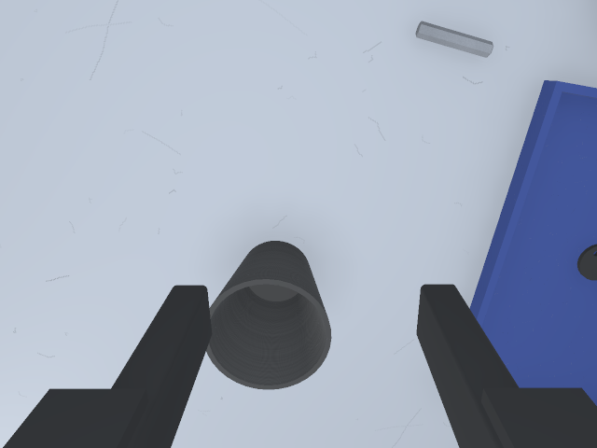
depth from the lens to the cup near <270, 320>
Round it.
The distance from the camera to the cup near <270, 320> is 30 centimetres.

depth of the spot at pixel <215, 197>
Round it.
The distance from the camera to the spot at pixel <215, 197> is 30 centimetres.

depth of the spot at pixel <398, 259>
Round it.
The distance from the camera to the spot at pixel <398, 259> is 31 centimetres.

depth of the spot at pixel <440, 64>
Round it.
The distance from the camera to the spot at pixel <440, 64> is 27 centimetres.

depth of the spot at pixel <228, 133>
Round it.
The distance from the camera to the spot at pixel <228, 133> is 28 centimetres.

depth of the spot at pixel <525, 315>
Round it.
The distance from the camera to the spot at pixel <525, 315> is 32 centimetres.

